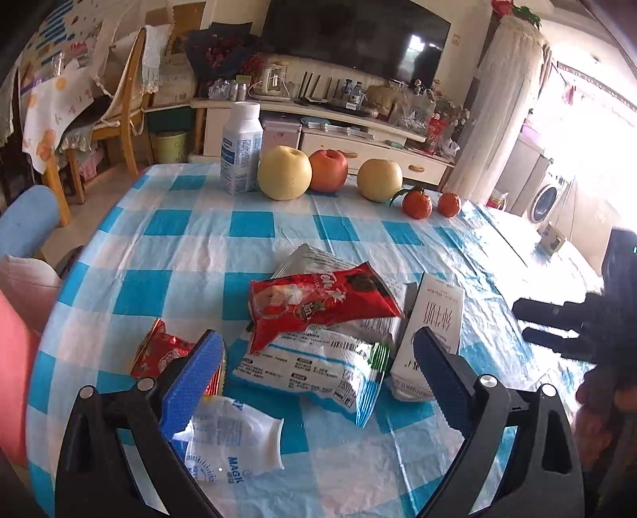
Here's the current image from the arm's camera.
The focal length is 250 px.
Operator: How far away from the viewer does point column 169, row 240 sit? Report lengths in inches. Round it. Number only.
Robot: 10
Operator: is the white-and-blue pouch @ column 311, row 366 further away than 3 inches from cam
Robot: yes
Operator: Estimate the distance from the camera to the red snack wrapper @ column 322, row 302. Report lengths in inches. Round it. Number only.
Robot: 7
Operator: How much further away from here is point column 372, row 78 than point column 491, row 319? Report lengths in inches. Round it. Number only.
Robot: 41
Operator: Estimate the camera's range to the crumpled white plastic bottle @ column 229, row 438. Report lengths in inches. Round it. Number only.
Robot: 4
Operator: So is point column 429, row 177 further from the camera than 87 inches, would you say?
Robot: no
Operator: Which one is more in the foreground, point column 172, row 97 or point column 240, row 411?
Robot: point column 240, row 411
